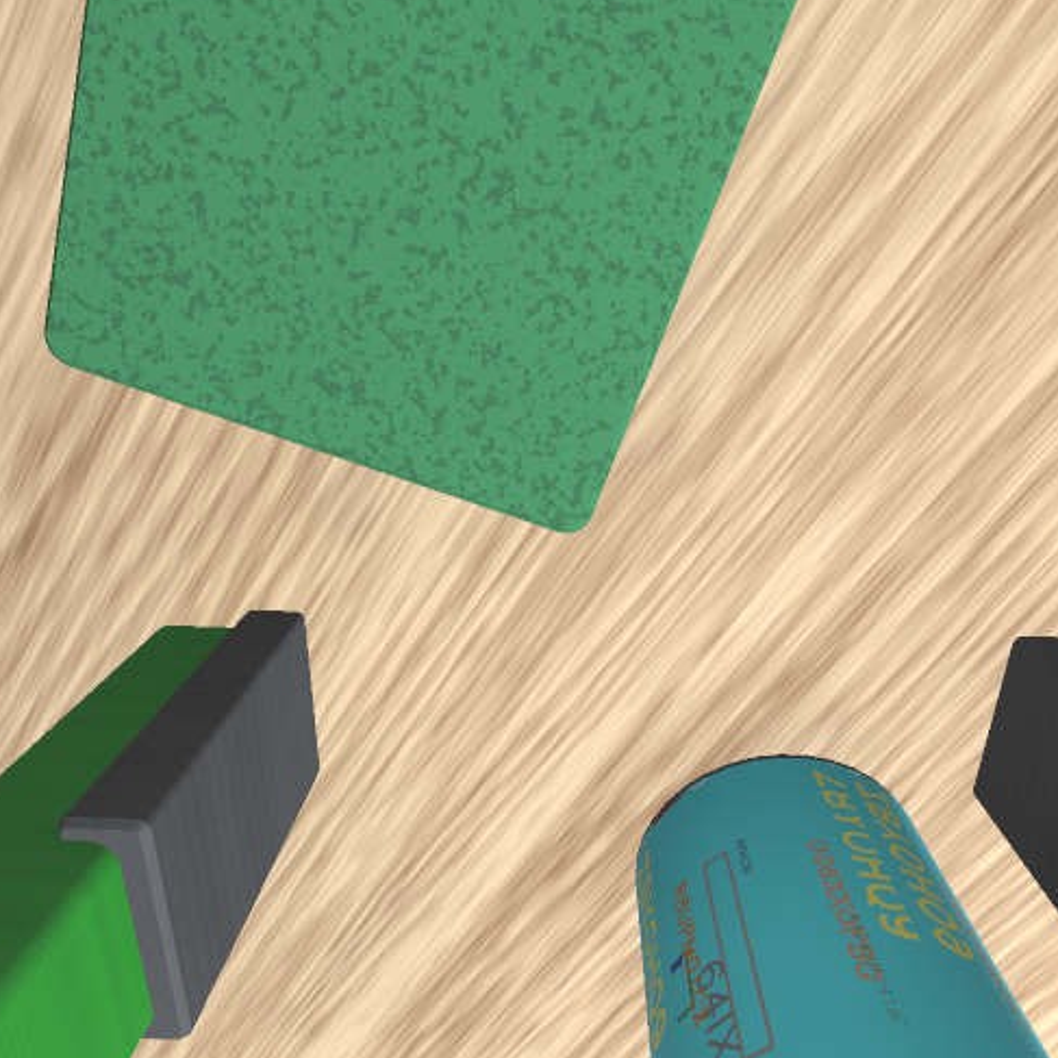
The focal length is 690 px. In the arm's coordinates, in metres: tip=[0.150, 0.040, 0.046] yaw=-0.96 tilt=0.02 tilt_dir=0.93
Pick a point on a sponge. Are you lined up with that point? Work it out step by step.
Sponge: pixel (416, 146)
Going straight down, the gripper lands at: (628, 552)
Gap right in the picture ≈ -0.027 m
Gap up in the picture ≈ 0.057 m
Picture right, in the arm's axes = (cos(yaw), sin(yaw)) = (cos(-0.96), sin(-0.96)) = (0.574, -0.819)
Picture up, in the arm's axes = (-sin(yaw), cos(yaw)) = (0.819, 0.574)
Move = gap right × picture right + gap up × picture up = -0.027 × (0.574, -0.819) + 0.057 × (0.819, 0.574) = (0.031, 0.055) m
New position = tip + move = (0.150, 0.040) + (0.031, 0.055) = (0.181, 0.095) m
Length of the move = √(0.031² + 0.055²) = 0.063 m
Lined up (within 0.02 m)? 0.063 ≥ 0.02, so no
